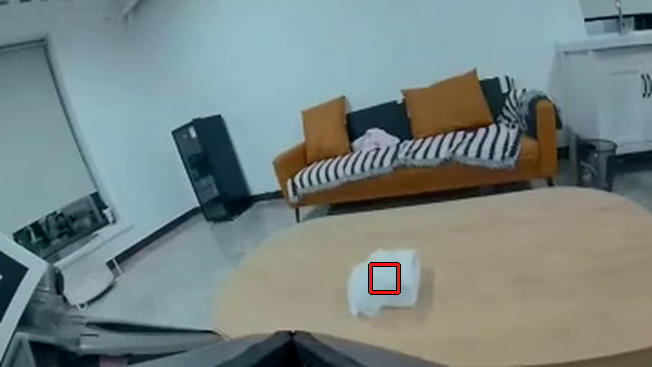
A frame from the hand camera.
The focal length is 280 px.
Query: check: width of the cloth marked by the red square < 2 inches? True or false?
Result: false
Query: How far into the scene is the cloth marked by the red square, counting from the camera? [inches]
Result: 15.8 inches
